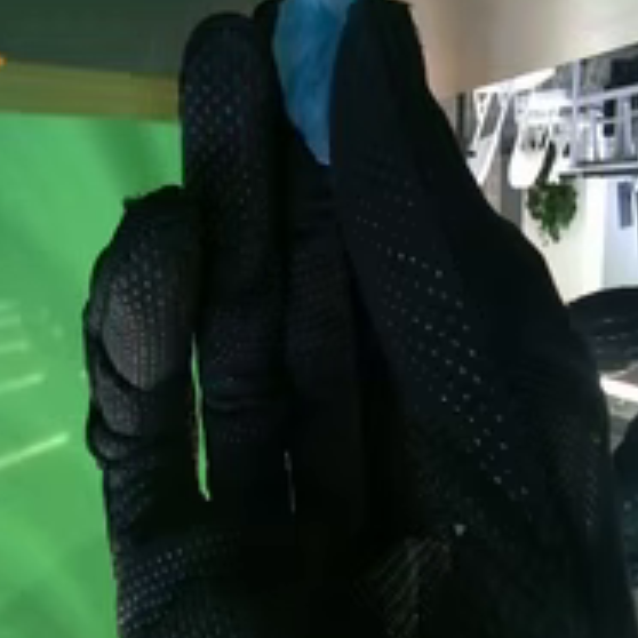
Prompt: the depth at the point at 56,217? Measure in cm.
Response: I'd say 97.8 cm.

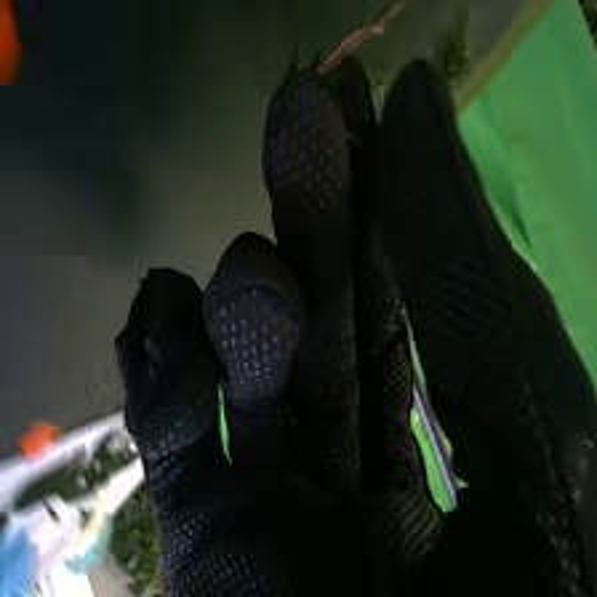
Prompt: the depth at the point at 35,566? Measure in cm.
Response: I'd say 21.3 cm.

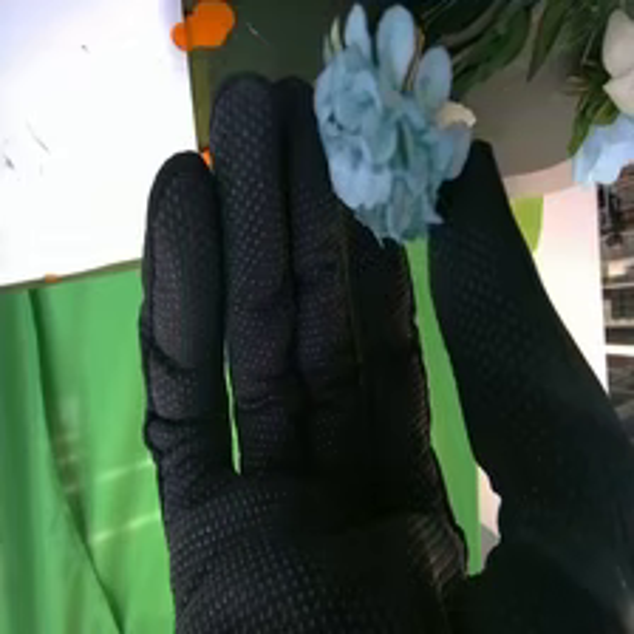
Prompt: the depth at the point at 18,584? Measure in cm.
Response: I'd say 105.5 cm.

